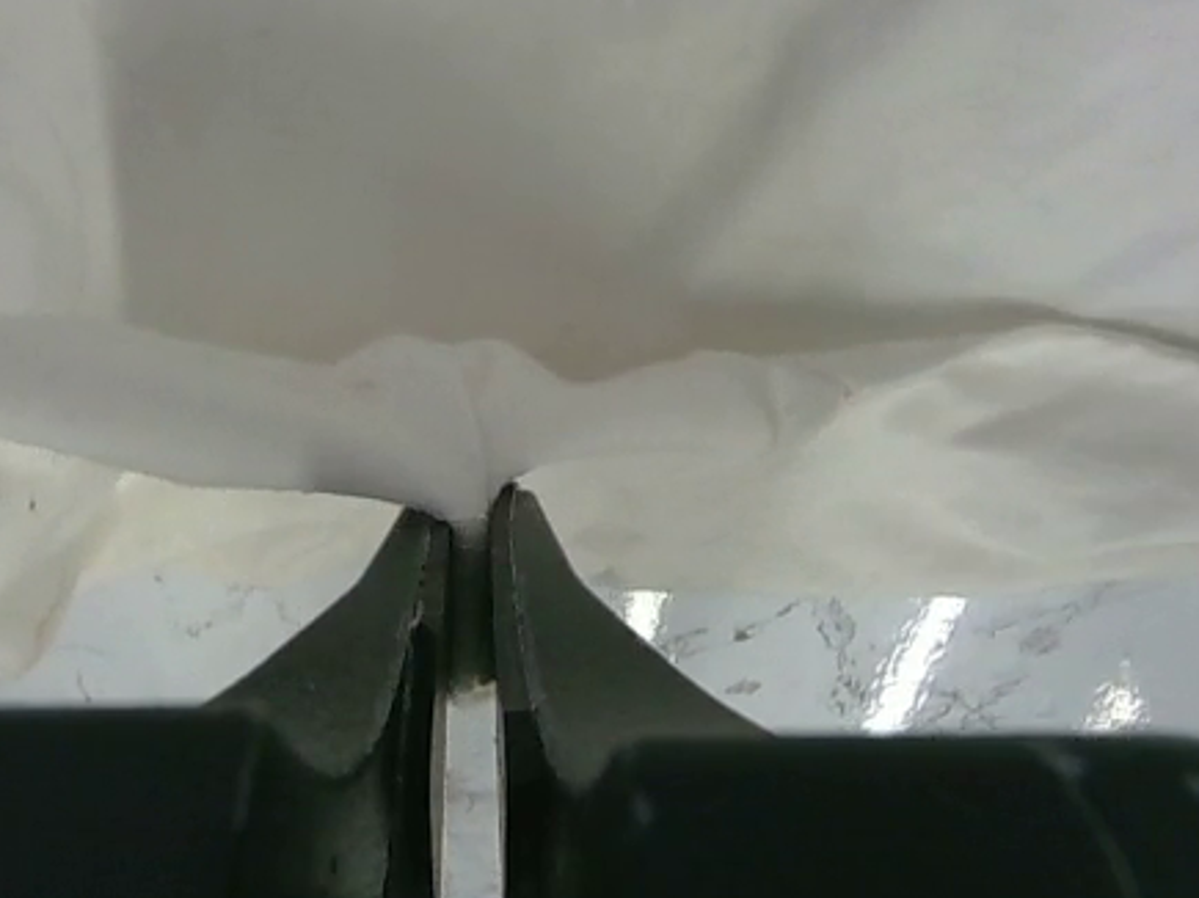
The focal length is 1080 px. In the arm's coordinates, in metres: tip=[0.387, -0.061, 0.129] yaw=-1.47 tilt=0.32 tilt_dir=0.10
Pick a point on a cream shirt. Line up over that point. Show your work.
Cream shirt: pixel (497, 37)
Where the gripper would land: (475, 186)
Error right in the image: about 0.005 m
Error up in the image: about 0.034 m
Image right, in the arm's axes = (cos(yaw), sin(yaw)) = (cos(-1.47), sin(-1.47)) = (0.101, -0.995)
Image up, in the arm's axes = (-sin(yaw), cos(yaw)) = (0.995, 0.101)
Move = error right * image right + error up * image up = 0.005 * (0.101, -0.995) + 0.034 * (0.995, 0.101) = (0.034, -0.002) m
Target = tip + move = (0.387, -0.061) + (0.034, -0.002) = (0.421, -0.063) m
Length of the move = sqrt(0.034^2 + (-0.002)^2) = 0.034 m
Lined up to begin with (within 0.02 m)? 0.034 >= 0.02, so no
